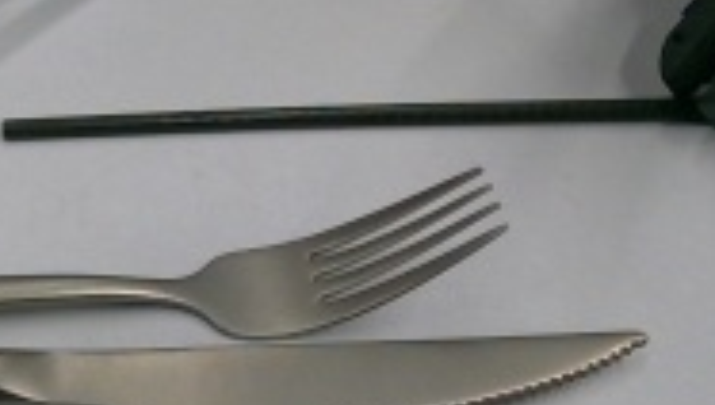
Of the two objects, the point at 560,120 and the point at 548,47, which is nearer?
the point at 560,120

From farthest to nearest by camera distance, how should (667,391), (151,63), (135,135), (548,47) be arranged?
(548,47), (151,63), (135,135), (667,391)

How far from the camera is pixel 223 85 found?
218 millimetres

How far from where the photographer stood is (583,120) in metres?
0.234

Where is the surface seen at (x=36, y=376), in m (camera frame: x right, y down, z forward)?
(-0.059, 0.032, 0.146)

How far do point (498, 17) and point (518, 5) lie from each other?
11mm

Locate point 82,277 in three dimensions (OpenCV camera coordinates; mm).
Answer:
(-56, 15, 164)

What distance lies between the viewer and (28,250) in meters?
0.170

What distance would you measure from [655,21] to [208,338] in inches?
7.52

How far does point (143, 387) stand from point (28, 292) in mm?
32

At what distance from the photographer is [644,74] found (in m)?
0.256

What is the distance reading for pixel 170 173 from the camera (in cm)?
19.3

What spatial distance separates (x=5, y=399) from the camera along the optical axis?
0.466ft

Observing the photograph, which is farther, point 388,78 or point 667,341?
point 388,78

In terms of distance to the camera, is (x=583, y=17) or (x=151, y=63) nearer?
(x=151, y=63)

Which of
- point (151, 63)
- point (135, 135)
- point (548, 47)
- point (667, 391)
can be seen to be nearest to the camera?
point (667, 391)

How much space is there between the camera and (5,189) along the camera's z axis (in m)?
0.180

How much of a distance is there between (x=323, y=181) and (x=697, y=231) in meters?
0.093

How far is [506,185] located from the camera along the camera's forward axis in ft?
0.689

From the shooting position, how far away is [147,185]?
189 millimetres

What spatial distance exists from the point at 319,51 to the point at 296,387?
11.2cm

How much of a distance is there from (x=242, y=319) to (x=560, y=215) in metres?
0.085

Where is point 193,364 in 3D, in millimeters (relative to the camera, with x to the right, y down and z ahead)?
(-31, 31, 155)
